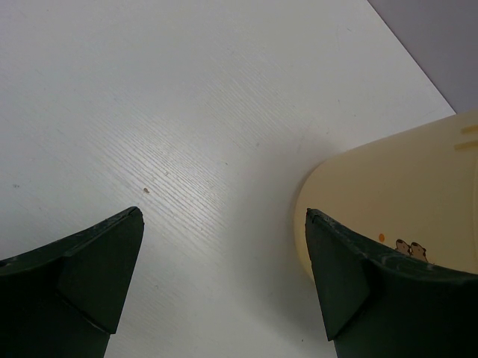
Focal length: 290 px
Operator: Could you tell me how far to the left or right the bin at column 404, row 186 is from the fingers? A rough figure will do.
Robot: 6 in to the right
